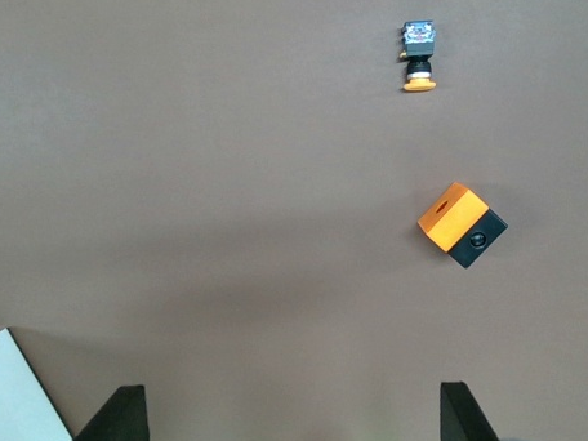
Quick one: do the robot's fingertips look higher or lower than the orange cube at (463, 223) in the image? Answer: lower
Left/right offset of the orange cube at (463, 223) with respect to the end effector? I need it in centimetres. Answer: right: 17.2
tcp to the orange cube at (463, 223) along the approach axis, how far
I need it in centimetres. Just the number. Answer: 41.1
